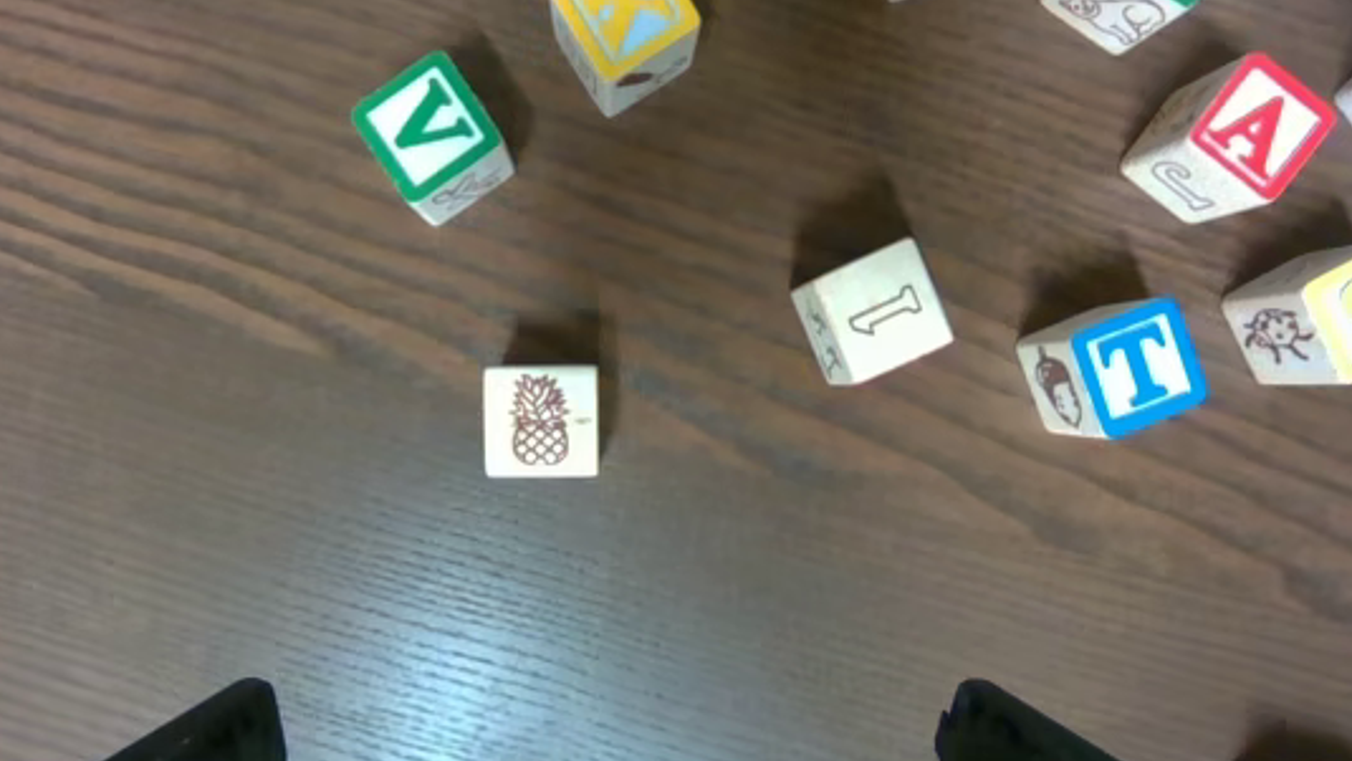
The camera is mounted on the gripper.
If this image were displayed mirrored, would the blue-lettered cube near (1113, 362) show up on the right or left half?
left
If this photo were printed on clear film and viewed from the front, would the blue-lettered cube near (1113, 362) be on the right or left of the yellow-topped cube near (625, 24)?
right
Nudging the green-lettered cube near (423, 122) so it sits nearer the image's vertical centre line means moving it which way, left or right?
right
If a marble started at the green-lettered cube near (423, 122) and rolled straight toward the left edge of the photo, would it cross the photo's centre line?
no
